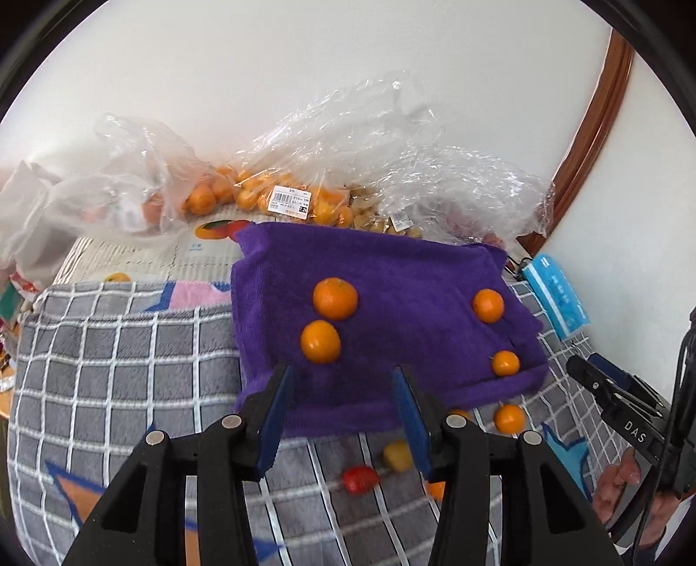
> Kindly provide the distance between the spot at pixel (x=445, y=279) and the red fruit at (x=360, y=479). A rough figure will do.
11 inches
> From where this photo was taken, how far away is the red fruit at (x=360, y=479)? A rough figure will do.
6 inches
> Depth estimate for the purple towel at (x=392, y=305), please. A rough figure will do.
11 inches
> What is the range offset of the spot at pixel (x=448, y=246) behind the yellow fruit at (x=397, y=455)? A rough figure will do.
7 inches
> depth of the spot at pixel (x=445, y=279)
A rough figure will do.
14 inches
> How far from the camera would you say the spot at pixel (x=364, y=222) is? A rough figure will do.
14 inches
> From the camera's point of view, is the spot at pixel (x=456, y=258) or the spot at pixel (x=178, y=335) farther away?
The spot at pixel (x=456, y=258)
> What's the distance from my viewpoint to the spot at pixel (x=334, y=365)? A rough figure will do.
9 inches
